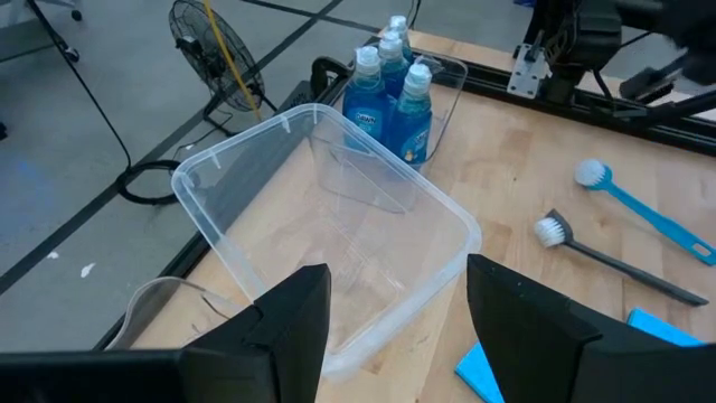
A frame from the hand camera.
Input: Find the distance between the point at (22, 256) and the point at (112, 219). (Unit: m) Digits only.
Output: 0.329
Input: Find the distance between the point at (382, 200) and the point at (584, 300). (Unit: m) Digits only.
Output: 0.269
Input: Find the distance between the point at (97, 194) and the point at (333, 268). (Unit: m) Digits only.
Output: 1.631
